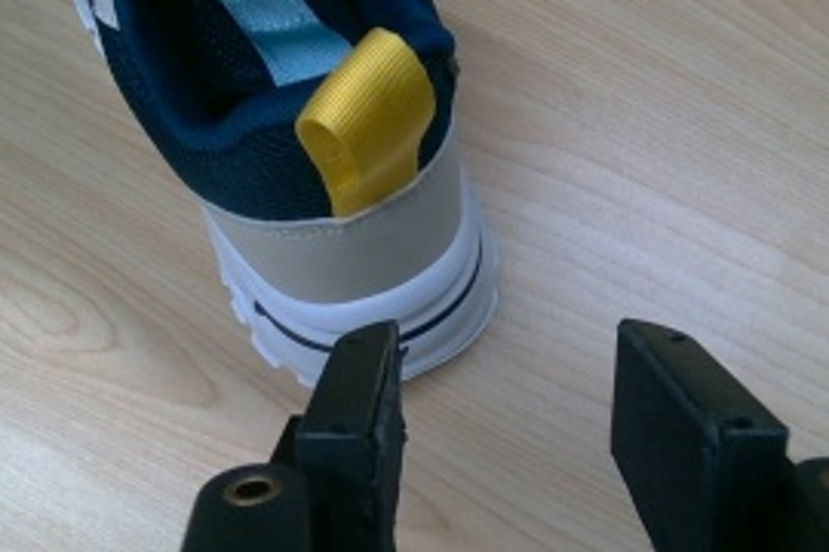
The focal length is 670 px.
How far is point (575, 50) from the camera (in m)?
0.239
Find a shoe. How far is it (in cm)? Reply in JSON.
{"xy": [280, 56], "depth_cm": 16.5}
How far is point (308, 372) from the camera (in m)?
0.191
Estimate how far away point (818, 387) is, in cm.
21.4
